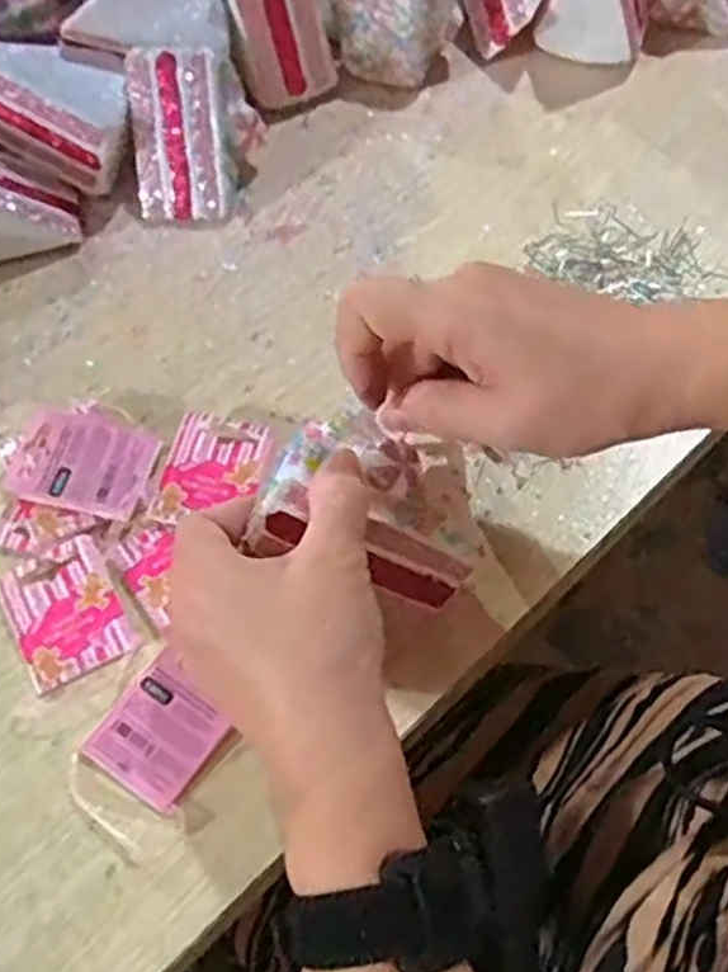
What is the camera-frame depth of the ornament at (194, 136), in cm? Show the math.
Edge pixels: (192, 48), (192, 226)
Actual size across the line of sight ≈ 9.8 cm
Size in the image = 226 − 48 = 178 px
Focal length ≈ 870 px
Distance = focal length × actual size / size in the image = 870 × 9.8 / 178 = 47.9 cm
